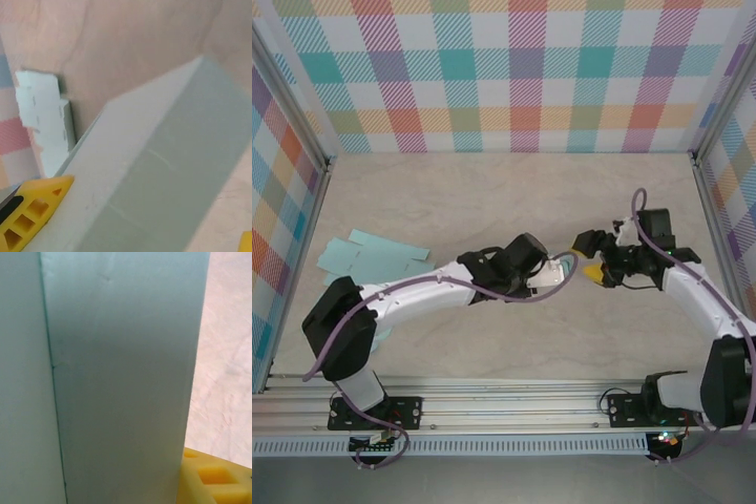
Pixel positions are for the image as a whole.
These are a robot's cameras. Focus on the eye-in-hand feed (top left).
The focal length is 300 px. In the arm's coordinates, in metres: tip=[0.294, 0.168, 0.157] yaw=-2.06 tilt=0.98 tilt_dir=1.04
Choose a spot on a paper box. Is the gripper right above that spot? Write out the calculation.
Paper box: pixel (173, 180)
Where the gripper would land: (208, 202)
Error right in the image ≈ -0.010 m
Error up in the image ≈ 0.008 m
Image right, in the arm's axes = (cos(yaw), sin(yaw)) = (cos(-2.06), sin(-2.06)) = (-0.470, -0.883)
Image up, in the arm's axes = (-sin(yaw), cos(yaw)) = (0.883, -0.470)
Move = error right · image right + error up · image up = -0.010 · (-0.470, -0.883) + 0.008 · (0.883, -0.470) = (0.012, 0.005) m
New position = tip + move = (0.294, 0.168) + (0.012, 0.005) = (0.306, 0.173) m
Length of the move = √(0.012² + 0.005²) = 0.013 m
Lined up (within 0.02 m)? 0.013 < 0.02, so yes
